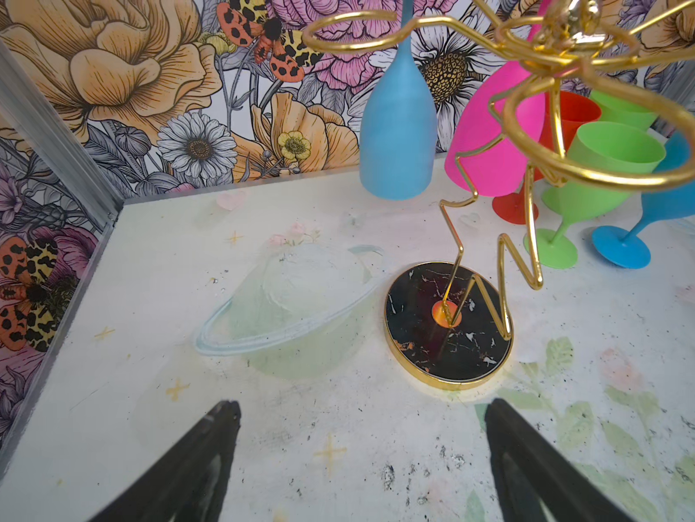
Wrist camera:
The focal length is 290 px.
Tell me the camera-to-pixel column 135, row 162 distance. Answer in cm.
54.0 cm.

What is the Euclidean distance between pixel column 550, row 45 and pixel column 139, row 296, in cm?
50.5 cm.

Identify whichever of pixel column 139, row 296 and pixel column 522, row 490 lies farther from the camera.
Pixel column 139, row 296.

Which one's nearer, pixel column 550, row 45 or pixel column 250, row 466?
Pixel column 550, row 45.

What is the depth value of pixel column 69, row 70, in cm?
42.9 cm.

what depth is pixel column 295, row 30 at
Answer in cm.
43.3 cm.

